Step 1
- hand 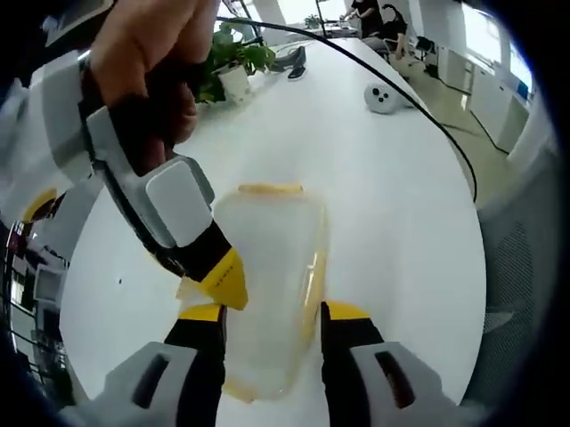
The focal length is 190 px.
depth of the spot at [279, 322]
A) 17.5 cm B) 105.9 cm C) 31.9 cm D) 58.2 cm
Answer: A
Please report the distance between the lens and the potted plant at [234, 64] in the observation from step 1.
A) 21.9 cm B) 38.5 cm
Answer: B
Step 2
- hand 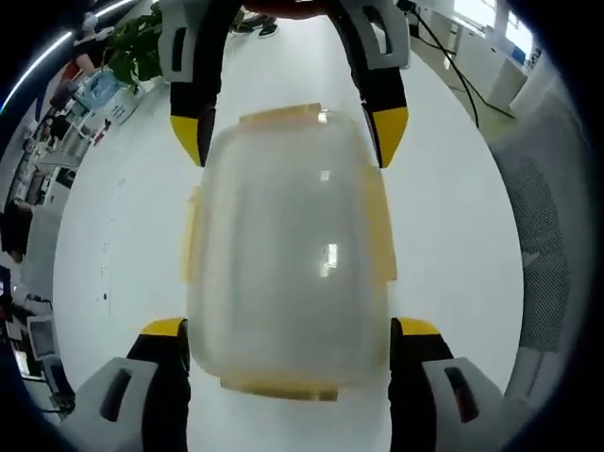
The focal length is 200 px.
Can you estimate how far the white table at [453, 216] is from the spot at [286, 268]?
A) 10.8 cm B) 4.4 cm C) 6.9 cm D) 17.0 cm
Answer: D
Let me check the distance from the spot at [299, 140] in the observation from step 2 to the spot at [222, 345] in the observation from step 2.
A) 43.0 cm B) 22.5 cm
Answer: B
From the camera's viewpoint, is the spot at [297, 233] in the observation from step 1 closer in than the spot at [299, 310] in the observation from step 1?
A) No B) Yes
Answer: A
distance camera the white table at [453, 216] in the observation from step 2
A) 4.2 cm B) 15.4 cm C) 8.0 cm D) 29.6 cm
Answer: B
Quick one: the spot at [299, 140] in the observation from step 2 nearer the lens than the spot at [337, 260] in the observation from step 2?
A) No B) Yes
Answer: A
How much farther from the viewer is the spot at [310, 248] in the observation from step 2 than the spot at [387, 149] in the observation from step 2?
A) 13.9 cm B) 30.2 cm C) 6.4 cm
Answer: C
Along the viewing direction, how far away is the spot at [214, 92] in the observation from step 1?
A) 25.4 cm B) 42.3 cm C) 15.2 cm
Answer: B
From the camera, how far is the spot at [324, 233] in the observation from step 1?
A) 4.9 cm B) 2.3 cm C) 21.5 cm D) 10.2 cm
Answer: C
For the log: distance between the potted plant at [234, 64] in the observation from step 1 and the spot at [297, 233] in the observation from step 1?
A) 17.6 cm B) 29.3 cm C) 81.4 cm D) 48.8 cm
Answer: D
